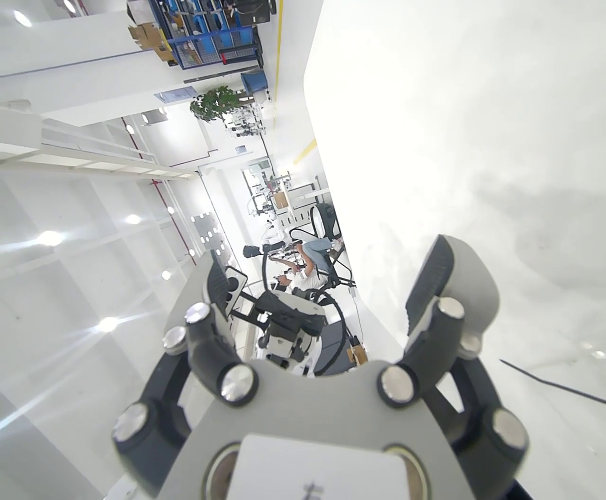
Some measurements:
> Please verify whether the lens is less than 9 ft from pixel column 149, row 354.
nope
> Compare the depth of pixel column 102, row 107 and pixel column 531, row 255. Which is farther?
pixel column 102, row 107
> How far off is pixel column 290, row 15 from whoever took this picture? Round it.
8 ft
